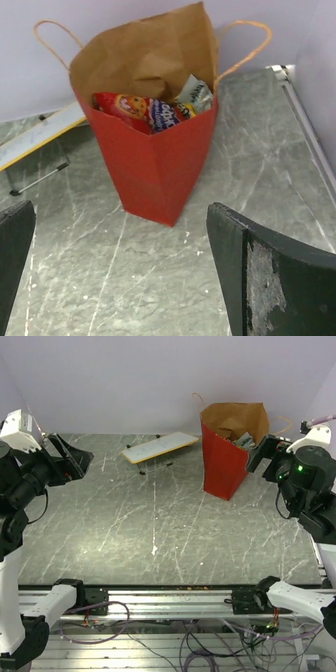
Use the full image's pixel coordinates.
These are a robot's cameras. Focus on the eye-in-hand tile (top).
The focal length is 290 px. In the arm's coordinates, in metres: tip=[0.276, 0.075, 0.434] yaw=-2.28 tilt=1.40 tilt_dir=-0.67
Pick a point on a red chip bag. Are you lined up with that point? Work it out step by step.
Red chip bag: at (137, 109)
Spot straight below the gripper: (184, 297)
Offset right in the picture ≈ -0.051 m
Offset up in the picture ≈ 0.314 m
Picture right, in the arm's axes = (cos(yaw), sin(yaw)) = (cos(-2.28), sin(-2.28)) = (-0.651, -0.759)
Picture up, in the arm's axes = (-sin(yaw), cos(yaw)) = (0.759, -0.651)
Move = offset right × picture right + offset up × picture up = -0.051 × (-0.651, -0.759) + 0.314 × (0.759, -0.651) = (0.272, -0.166) m
Target = tip + move = (0.276, 0.075) + (0.272, -0.166) = (0.548, -0.091) m
Distance to move = √(0.272² + (-0.166)²) = 0.319 m
Lined up (within 0.02 m)? 0.319 ≥ 0.02, so no
